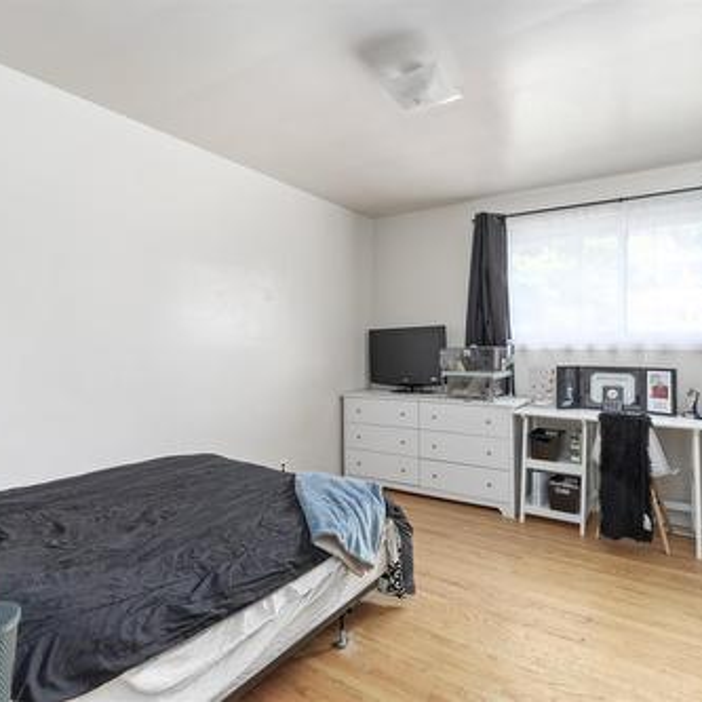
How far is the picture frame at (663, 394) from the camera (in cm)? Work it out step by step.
Opposite edges: (661, 368), (661, 414)
Actual span: about 31.6 cm
Apparent span = 414 - 368 = 46 px
Focal length: about 490 px
Depth = focal length * actual span / apparent span = 490 * 31.6 / 46 = 336.6 cm
